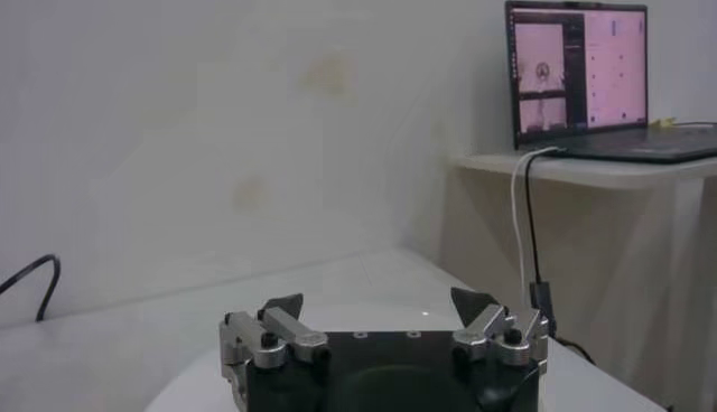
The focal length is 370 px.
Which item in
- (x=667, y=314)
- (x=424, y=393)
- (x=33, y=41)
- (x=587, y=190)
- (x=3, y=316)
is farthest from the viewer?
(x=667, y=314)

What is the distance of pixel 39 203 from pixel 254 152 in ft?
1.007

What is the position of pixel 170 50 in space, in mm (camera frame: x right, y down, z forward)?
(-279, -236, 534)

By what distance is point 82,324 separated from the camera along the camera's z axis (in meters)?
0.517

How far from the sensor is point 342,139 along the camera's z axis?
0.648 m

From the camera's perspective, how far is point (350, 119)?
0.646 m

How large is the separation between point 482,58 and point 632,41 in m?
0.308

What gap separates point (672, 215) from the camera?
965 mm

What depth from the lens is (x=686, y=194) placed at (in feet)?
3.163

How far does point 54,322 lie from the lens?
528 millimetres

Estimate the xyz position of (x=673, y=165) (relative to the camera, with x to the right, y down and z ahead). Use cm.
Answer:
(36.9, -5.6, 43.1)

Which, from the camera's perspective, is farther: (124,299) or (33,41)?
(124,299)

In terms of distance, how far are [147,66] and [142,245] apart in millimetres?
269

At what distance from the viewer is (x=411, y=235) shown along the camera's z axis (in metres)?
0.731

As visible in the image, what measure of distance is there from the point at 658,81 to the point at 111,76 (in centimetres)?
112.8

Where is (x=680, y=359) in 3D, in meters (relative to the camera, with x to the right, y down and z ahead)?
(0.967, 0.446, 1.107)

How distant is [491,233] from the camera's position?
2.606 feet

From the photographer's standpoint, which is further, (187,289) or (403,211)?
(403,211)

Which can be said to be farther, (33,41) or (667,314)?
(667,314)

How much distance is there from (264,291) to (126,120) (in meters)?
0.324

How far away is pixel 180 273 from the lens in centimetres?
60.0

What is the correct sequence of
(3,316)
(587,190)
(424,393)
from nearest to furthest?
(424,393) < (3,316) < (587,190)

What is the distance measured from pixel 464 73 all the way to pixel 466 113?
7.5 cm
